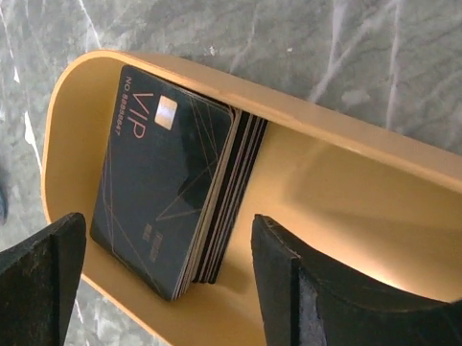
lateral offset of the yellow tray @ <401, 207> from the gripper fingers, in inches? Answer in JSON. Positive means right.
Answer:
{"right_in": 3.1}
